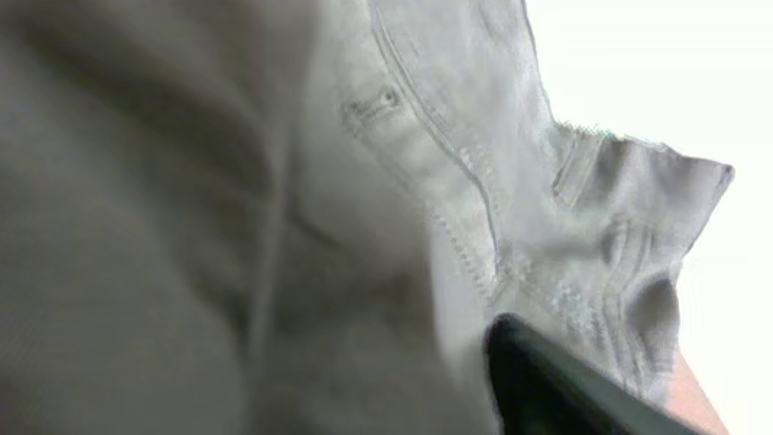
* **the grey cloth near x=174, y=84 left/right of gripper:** left
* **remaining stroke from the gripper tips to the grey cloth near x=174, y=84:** 4cm
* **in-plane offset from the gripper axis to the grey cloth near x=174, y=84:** left by 4cm, up by 4cm
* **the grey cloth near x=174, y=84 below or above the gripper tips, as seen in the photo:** above
